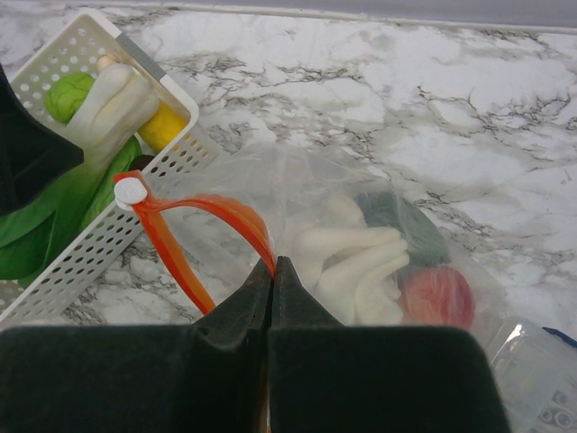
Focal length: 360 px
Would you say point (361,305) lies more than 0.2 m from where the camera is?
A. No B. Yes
B. Yes
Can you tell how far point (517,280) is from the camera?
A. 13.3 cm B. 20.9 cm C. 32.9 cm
C. 32.9 cm
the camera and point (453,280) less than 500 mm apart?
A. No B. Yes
B. Yes
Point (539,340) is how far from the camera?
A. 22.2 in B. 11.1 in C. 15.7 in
B. 11.1 in
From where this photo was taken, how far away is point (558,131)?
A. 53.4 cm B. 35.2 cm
B. 35.2 cm
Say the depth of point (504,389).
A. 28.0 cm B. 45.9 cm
A. 28.0 cm
